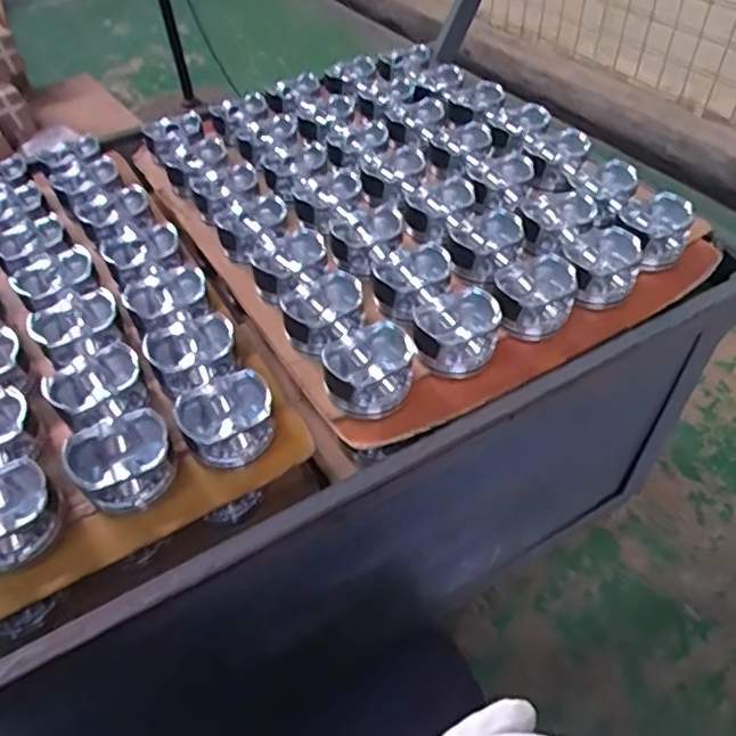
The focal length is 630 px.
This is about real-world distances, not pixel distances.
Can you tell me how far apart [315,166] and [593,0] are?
6.437ft

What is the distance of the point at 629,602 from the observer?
3.683ft

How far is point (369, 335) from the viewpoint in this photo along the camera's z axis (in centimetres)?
58.9

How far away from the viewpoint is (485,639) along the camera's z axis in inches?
43.96

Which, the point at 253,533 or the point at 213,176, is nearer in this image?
the point at 253,533

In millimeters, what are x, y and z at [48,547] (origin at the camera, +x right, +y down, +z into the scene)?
(-255, 143, 505)

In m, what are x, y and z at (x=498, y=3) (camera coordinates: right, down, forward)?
(0.516, -1.440, 2.503)

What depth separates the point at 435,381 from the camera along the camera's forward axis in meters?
0.612

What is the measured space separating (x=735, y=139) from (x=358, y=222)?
184.6 centimetres

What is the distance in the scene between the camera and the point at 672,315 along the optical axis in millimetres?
633

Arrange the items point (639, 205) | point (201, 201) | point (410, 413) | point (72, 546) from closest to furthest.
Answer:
point (72, 546)
point (410, 413)
point (639, 205)
point (201, 201)

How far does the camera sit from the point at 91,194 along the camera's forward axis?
779 millimetres

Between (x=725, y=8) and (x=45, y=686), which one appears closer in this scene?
(x=45, y=686)

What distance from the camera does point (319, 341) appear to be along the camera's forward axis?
2.017ft

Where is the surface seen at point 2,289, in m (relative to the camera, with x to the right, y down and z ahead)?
(-0.411, -0.088, 0.713)

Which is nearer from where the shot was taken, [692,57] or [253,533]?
[253,533]

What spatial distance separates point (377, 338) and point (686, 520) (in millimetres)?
930

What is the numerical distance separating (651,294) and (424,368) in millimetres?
275

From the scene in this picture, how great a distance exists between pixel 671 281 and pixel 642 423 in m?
0.244

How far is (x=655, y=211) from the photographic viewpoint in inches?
27.88

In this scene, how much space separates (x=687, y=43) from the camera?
2.038 m

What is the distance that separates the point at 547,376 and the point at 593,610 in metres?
0.719

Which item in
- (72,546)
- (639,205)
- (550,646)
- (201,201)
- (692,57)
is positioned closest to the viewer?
(72,546)
